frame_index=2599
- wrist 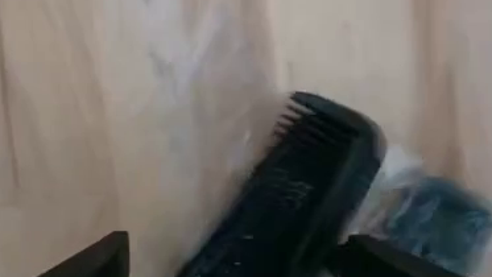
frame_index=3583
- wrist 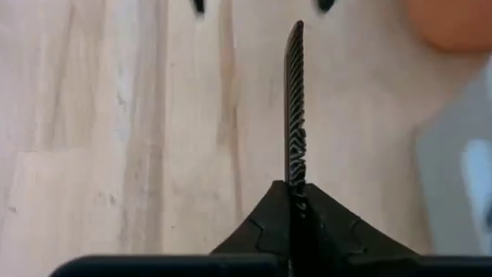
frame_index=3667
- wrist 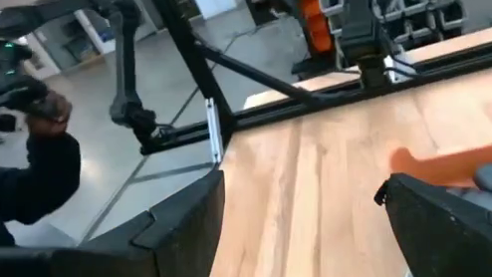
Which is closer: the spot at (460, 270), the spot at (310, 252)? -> spot at (460, 270)
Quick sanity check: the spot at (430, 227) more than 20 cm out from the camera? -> no
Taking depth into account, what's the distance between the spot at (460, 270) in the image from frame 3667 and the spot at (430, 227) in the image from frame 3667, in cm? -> 1.2
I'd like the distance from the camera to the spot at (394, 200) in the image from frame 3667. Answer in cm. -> 9.5
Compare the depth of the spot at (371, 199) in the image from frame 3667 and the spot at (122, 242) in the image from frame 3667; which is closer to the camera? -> spot at (122, 242) in the image from frame 3667
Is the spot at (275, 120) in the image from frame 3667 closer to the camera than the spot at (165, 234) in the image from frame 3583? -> no
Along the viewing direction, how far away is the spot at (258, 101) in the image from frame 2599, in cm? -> 13.3
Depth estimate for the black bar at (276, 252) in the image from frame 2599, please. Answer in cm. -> 11.7
